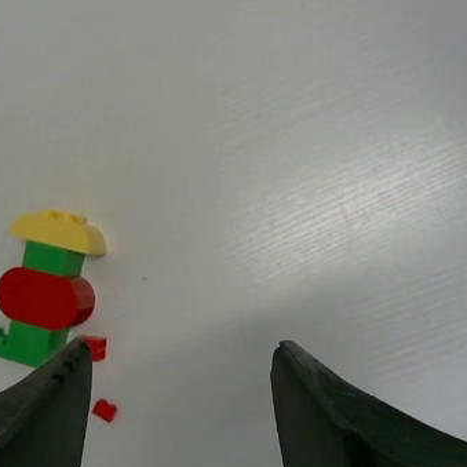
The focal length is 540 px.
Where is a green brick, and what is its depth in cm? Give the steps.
Position in the image: (44, 258)
Endpoints: (23, 253), (81, 267)
Apparent size = √((81 − 23)² + (267 − 253)²) = 60 px
Actual size ≈ 4.0 cm
Depth = focal length × actual size / apparent size = 540 × 4.0 / 60 = 36.0 cm
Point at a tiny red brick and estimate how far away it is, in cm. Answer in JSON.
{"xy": [105, 409], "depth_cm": 38.2}
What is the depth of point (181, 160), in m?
0.38
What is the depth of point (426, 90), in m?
0.34
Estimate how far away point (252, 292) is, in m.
0.36
